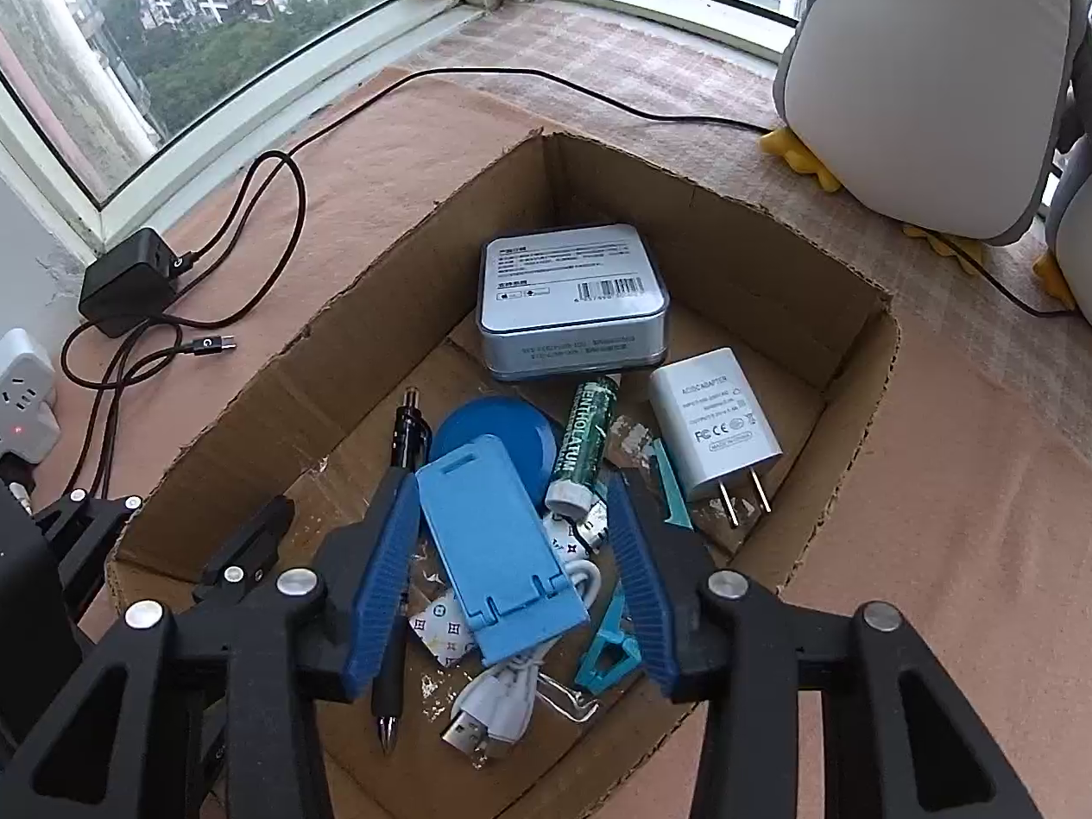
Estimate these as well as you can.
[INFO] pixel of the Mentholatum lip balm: [587, 436]
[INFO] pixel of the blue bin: Not in the image.
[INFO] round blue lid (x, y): [508, 431]
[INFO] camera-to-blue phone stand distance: 16.6 centimeters.
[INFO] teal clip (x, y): [608, 651]
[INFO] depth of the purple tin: Can't see any purple tin.
